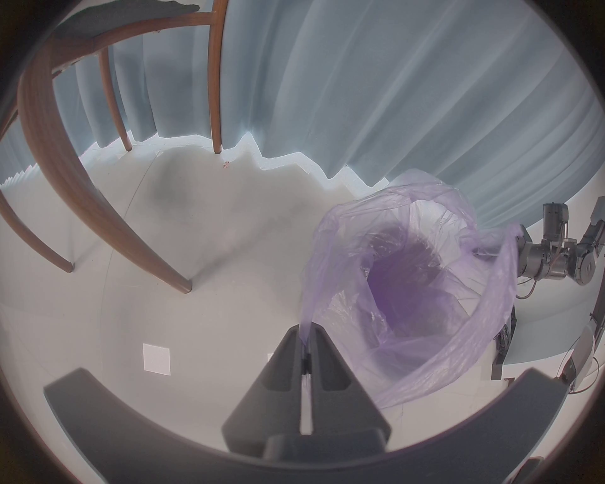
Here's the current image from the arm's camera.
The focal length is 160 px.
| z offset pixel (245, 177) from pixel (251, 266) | 9 cm |
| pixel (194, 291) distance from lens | 30 cm |
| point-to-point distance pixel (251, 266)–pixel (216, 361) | 22 cm |
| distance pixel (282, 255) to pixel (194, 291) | 22 cm |
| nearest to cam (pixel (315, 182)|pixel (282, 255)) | Pixel (282, 255) |
